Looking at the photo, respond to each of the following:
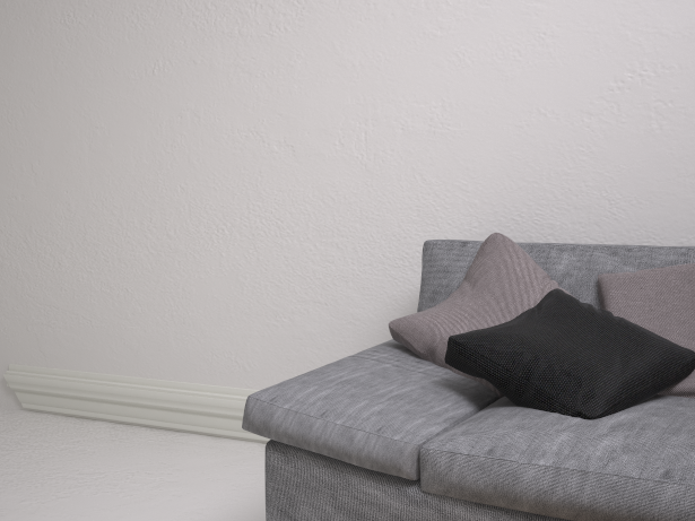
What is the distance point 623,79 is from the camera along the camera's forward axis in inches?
112

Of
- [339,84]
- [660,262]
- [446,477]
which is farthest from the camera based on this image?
[339,84]

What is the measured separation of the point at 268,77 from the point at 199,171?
1.44 ft

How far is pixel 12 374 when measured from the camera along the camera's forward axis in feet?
13.5

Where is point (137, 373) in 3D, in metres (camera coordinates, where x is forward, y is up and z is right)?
(3.83, -0.44, -0.81)

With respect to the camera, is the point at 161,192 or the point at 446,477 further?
the point at 161,192

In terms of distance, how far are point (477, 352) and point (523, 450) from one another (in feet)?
1.14

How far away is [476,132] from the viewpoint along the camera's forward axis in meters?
3.07

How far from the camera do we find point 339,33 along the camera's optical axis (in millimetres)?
3252

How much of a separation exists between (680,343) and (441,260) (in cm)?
73

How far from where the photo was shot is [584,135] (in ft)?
9.57

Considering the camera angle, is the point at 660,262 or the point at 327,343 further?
the point at 327,343

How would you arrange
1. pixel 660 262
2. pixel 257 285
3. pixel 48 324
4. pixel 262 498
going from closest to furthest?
pixel 660 262, pixel 262 498, pixel 257 285, pixel 48 324

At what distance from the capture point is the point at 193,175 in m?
3.59

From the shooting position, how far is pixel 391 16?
3.16m

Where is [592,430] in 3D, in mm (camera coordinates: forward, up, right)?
(1974, -331, 477)

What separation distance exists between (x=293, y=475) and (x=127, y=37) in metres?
2.12

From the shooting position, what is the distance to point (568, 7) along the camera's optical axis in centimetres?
290

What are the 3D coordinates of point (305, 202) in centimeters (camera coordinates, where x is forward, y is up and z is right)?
(338, 19, -14)

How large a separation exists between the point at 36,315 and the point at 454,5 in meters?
2.13

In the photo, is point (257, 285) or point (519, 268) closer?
point (519, 268)

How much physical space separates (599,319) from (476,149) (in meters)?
0.91

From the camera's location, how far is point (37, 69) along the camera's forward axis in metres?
3.90
